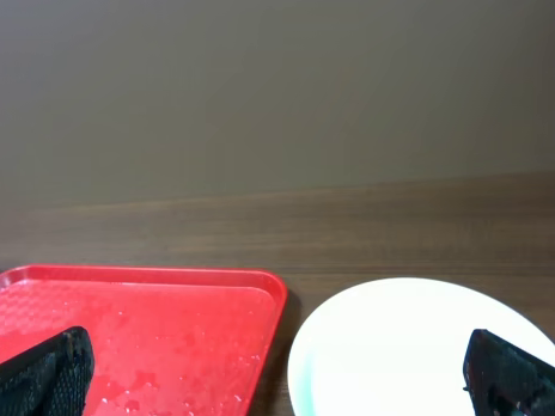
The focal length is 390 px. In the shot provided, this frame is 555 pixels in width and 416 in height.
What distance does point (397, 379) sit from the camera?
0.937ft

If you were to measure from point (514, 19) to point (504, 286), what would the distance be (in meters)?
0.35

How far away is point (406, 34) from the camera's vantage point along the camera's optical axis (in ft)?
1.70

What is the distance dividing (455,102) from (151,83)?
0.46 metres

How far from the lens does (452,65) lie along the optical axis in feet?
1.72

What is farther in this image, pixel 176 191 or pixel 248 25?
pixel 176 191

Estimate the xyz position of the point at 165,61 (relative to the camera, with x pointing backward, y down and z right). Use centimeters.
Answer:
(-59.0, -22.4, -17.1)

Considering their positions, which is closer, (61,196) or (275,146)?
(275,146)

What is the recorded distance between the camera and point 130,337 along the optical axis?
0.38 metres

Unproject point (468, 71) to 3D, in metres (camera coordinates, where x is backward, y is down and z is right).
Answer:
(-0.524, -0.187, 0.261)

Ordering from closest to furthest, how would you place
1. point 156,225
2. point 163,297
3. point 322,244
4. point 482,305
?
point 482,305 → point 163,297 → point 322,244 → point 156,225

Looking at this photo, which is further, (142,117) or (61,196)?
(61,196)

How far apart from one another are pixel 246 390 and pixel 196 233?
11.91 inches

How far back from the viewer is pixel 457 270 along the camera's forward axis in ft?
1.29

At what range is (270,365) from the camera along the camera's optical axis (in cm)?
32.4

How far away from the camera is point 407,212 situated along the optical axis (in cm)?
51.9

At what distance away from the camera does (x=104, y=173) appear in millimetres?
706

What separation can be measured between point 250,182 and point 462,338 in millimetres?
428

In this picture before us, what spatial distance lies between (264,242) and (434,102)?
12.34 inches

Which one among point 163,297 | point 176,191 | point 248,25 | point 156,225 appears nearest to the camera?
point 163,297

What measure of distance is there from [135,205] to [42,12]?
334 mm

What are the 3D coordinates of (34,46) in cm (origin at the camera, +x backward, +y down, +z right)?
(-61.6, -26.0, -39.1)

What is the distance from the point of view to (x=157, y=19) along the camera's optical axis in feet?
1.85
